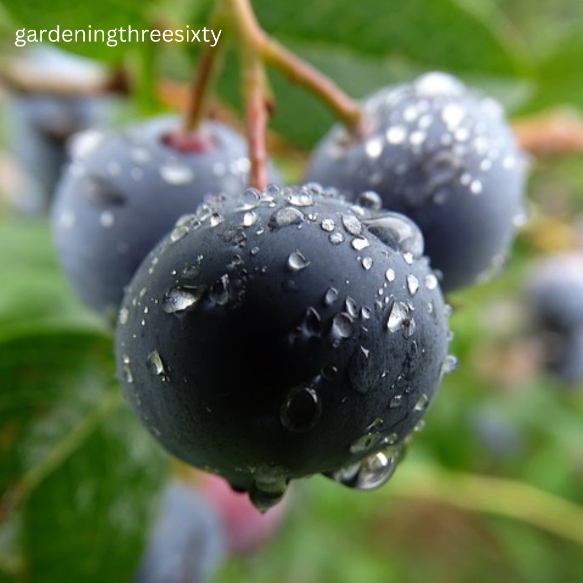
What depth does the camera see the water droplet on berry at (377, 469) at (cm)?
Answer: 5.9 centimeters
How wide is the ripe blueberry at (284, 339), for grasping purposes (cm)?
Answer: 1.4 centimeters
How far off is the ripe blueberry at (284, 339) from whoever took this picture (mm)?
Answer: 53 millimeters
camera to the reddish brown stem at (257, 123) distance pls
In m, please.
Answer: 0.065 meters
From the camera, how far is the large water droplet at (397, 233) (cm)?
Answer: 5.8 centimeters
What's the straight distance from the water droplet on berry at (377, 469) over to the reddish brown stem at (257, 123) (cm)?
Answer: 1.9 centimeters
